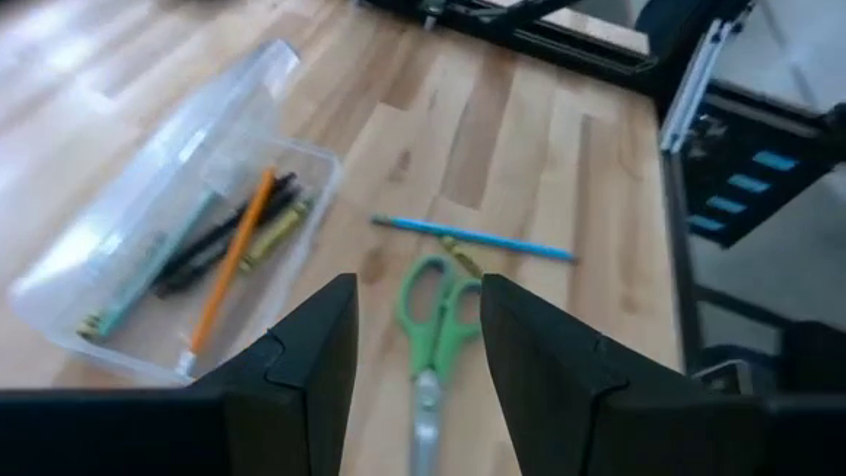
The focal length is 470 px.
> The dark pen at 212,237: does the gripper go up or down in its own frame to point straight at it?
down
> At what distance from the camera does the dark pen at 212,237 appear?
0.355 meters
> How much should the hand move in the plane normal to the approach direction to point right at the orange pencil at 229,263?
left: 0.120 meters, then down: 0.091 meters
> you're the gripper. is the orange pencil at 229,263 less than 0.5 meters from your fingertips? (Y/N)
Y
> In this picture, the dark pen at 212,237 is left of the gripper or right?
left
